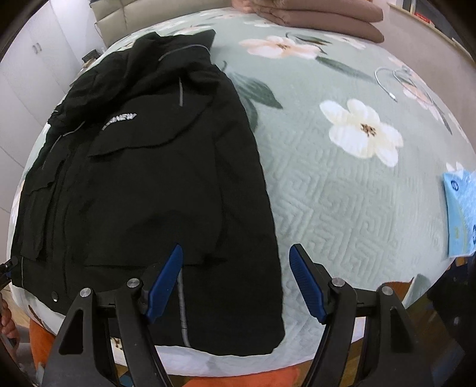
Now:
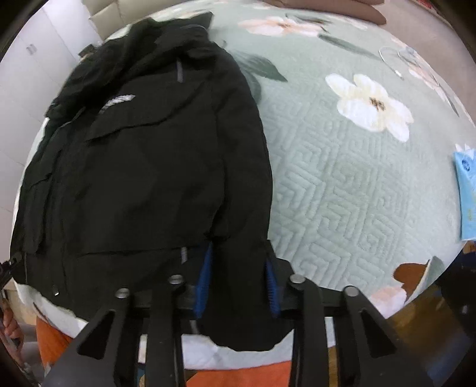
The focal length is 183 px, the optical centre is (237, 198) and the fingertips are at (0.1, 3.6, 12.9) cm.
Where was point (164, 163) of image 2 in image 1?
[165, 187]
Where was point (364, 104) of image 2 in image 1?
[355, 131]
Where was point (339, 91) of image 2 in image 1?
[332, 118]
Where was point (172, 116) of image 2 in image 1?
[173, 140]
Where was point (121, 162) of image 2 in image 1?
[124, 181]
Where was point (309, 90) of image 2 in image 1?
[304, 117]
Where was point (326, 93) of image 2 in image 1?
[319, 120]
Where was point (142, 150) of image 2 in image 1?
[144, 172]
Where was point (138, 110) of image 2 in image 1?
[140, 131]
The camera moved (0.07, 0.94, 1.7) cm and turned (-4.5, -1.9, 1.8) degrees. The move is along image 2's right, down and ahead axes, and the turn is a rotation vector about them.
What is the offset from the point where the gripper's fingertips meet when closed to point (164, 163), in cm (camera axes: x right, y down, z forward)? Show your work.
In image 1: (165, 187)
Lens distortion: too large to triangulate
Estimated depth ≈ 15.6 cm
Right of the camera ≈ -6.7 cm
Down from the camera ≈ -3.2 cm
From the fingertips = (right, down, depth) − fingertips = (-6.7, -3.2, 15.6) − (0.1, 3.6, 12.9) = (-6.8, -6.8, 2.7) cm
Between the fingers? no
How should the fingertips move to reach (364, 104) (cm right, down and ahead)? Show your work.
In image 1: (355, 131)
Lens distortion: too large to triangulate
Estimated depth ≈ 17.9 cm
Right of the camera ≈ 17.3 cm
Down from the camera ≈ -12.7 cm
From the fingertips = (right, down, depth) − fingertips = (17.3, -12.7, 17.9) − (0.1, 3.6, 12.9) = (17.2, -16.3, 5.0) cm
Between the fingers? no
